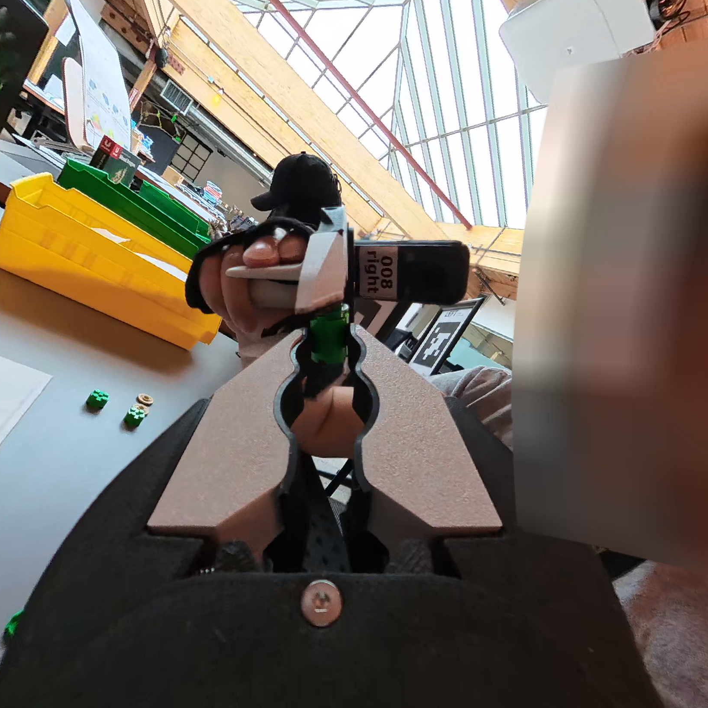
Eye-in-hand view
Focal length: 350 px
[request] What distance is there between point [218, 538] and point [50, 285] in centimetres?
[reply] 54
[request] What distance is there between point [585, 642] and point [306, 343] in centimetres?
[reply] 10
[request] What distance is there between point [87, 99] and point [426, 537] in centimetres?
[reply] 151
